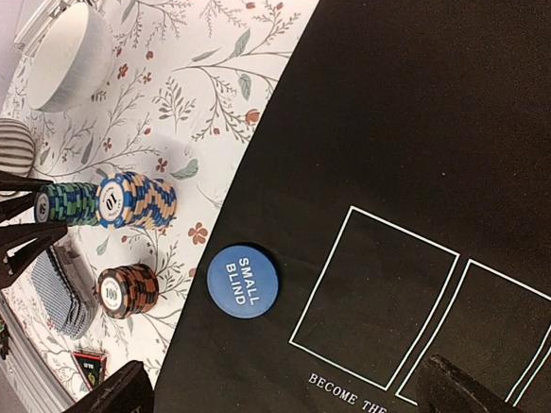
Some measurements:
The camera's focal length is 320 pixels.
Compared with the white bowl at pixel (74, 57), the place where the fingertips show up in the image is lower.
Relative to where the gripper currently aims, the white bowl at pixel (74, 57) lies 181 millimetres to the left and 120 millimetres up.
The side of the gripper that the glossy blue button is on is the left.
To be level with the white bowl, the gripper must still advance 196 millimetres.
